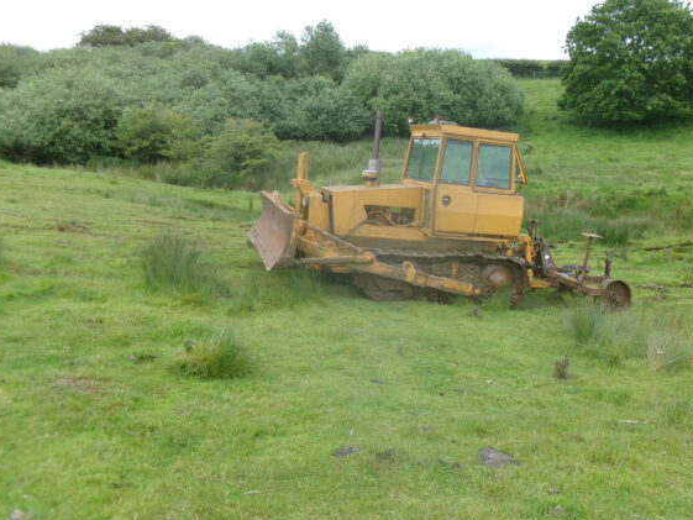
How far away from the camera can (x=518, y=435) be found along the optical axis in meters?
5.09

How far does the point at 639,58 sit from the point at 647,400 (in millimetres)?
36080

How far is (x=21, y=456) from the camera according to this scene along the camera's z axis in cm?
403

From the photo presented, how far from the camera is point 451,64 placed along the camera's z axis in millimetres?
36319

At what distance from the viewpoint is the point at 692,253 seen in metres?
14.4

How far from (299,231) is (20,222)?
213 inches

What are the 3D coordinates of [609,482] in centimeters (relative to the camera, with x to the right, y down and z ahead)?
(184, 155, 437)

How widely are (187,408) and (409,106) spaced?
31.2m

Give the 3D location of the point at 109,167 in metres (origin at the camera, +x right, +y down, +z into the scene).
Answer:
(-8.92, -3.48, 24.06)

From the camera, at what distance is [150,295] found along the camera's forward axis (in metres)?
7.96

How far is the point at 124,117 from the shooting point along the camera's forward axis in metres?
25.5

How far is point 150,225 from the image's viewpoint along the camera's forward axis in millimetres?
12945

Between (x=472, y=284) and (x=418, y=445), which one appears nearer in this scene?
(x=418, y=445)

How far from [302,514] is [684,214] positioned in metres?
17.8

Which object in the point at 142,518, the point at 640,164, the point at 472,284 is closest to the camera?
the point at 142,518

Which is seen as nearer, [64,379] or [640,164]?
[64,379]

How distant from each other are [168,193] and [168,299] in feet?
38.2

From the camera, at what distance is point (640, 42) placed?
37073mm

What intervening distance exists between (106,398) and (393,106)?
3113 centimetres

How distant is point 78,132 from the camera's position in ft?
81.1

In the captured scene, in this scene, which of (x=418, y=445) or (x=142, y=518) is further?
(x=418, y=445)

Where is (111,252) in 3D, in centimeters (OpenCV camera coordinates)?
(-362, -11, 985)

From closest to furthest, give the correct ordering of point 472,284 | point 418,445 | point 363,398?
point 418,445, point 363,398, point 472,284
